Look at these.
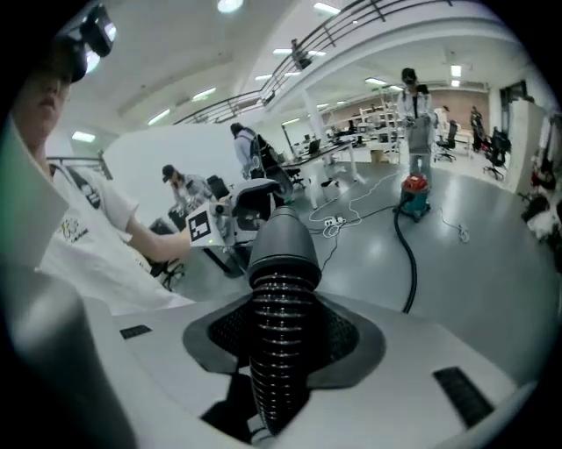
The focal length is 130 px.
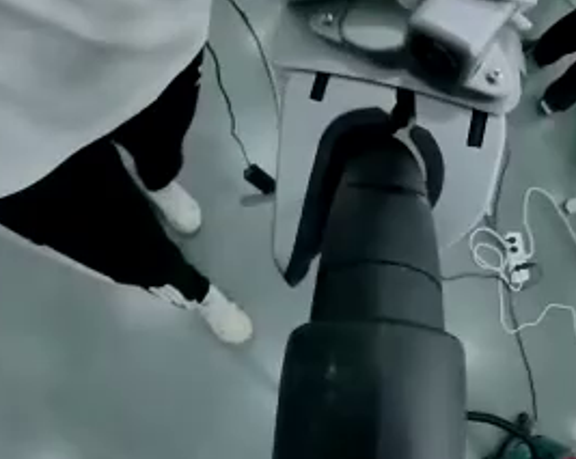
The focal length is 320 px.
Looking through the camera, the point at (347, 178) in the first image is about two hundred sixty centimetres away.
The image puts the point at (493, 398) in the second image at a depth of one hundred thirteen centimetres.
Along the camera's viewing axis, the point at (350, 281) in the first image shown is one hundred three centimetres out.
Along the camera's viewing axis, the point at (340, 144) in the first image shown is one hundred ninety-six centimetres out.
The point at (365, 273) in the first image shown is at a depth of one hundred two centimetres.
